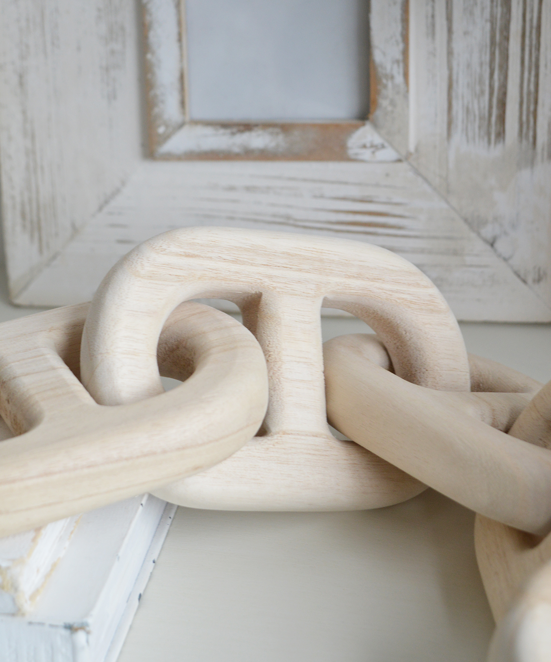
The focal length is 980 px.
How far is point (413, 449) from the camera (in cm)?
32.5
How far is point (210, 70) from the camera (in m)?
0.487
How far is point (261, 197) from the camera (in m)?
0.499
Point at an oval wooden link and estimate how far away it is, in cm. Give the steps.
Pixel: (287, 347)
Endpoints: (97, 294), (468, 389)
Size in the image = sqrt((468 - 97)**2 + (389 - 294)**2) = 383 px
True size ~ 13.6 cm
Distance from the camera = focal length * true size / size in the image = 980 * 13.6 / 383 = 34.8 cm
